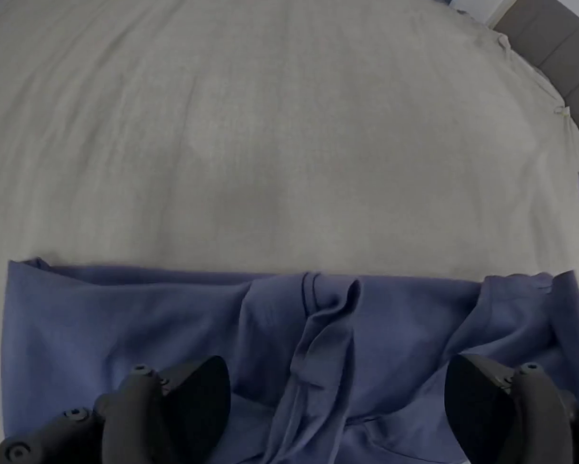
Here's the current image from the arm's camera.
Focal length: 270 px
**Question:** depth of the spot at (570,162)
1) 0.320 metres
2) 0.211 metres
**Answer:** 1

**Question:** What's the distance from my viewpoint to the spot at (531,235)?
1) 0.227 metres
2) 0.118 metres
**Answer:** 1

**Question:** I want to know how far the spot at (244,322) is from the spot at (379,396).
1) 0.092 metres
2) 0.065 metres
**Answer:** 1

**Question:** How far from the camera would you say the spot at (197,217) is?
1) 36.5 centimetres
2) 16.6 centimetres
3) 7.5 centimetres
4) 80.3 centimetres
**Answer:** 2

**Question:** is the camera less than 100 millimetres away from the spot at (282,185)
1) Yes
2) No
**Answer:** 2

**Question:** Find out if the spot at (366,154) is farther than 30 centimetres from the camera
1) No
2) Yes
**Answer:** 1

